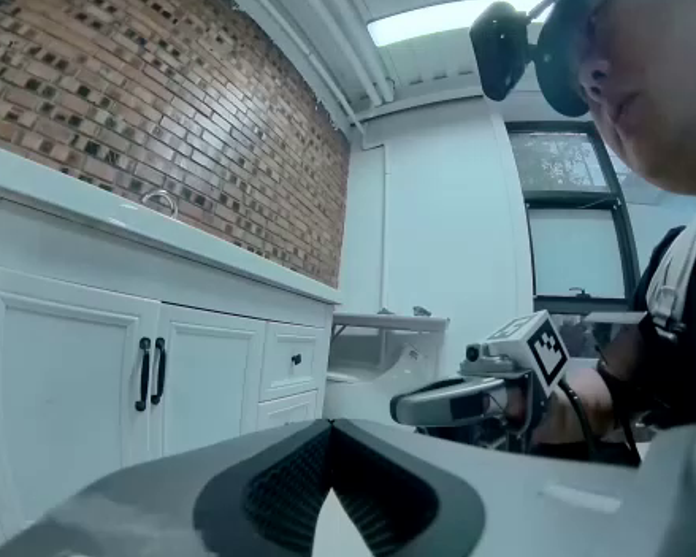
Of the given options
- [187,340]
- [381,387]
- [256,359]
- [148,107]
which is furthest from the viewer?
[381,387]

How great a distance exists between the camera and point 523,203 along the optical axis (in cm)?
144.3

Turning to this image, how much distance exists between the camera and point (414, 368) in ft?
3.651

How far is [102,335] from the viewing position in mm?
264

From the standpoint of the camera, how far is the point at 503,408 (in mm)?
192

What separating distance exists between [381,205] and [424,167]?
460mm

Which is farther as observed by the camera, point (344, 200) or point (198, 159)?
point (344, 200)

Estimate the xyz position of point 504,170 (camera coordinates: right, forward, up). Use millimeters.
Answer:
(1146, 1541, 785)

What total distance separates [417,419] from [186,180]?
106.6 cm

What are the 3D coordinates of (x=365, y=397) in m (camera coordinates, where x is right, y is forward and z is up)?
(0.092, 1.069, -0.567)

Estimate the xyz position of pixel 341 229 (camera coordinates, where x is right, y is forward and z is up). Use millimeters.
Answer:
(-47, 1894, 393)

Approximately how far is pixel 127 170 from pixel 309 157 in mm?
1167

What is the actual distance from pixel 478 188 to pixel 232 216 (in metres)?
1.614

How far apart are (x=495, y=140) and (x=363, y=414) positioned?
2.105 meters

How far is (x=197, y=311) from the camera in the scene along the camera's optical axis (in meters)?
0.429

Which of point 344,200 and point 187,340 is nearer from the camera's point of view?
point 187,340

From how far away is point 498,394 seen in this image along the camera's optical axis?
19.3cm

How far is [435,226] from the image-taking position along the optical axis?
165.3cm

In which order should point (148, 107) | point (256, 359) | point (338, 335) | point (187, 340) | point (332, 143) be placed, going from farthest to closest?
1. point (332, 143)
2. point (338, 335)
3. point (148, 107)
4. point (256, 359)
5. point (187, 340)

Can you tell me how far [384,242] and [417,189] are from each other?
19.10 inches

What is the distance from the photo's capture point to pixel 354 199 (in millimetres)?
1958

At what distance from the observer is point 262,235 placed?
3.803 ft

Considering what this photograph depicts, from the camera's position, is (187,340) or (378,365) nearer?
(187,340)
